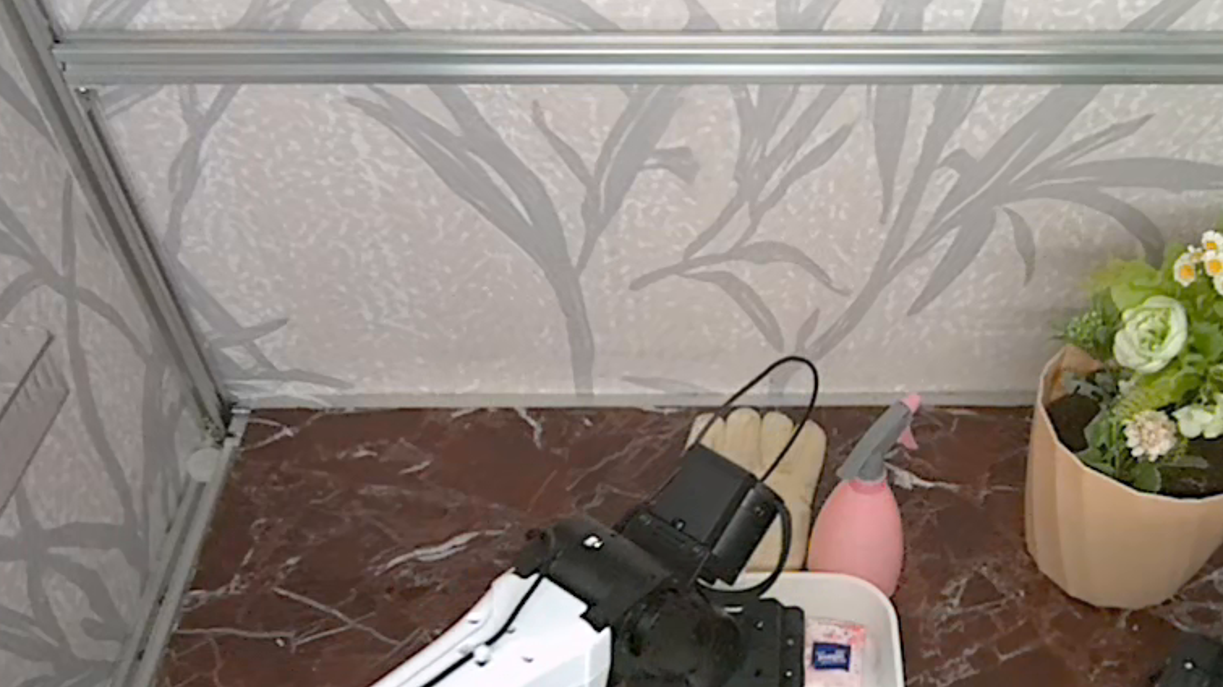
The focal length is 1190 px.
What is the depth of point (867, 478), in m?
0.977
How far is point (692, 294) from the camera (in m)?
1.172
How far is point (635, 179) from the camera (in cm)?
107.7
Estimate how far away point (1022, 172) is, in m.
1.075
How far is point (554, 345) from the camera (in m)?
1.222
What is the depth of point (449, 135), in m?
1.037
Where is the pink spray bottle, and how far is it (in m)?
(857, 519), 0.989 m
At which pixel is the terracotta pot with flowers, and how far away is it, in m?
(1194, 379), 0.875 m
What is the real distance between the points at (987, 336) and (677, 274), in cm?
32.4
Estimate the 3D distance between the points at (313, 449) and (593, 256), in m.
0.347
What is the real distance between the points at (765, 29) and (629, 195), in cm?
19.7
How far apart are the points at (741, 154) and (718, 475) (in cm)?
49.7
